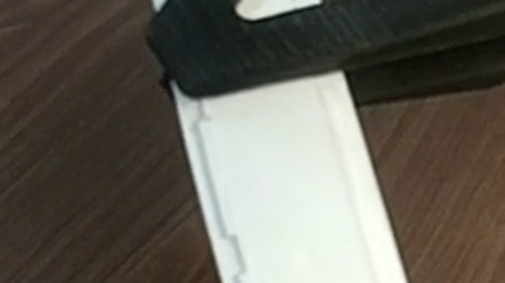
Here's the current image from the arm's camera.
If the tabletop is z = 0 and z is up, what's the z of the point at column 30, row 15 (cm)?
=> 0.0 centimeters.
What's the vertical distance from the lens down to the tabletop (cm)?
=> 28.1 centimeters.
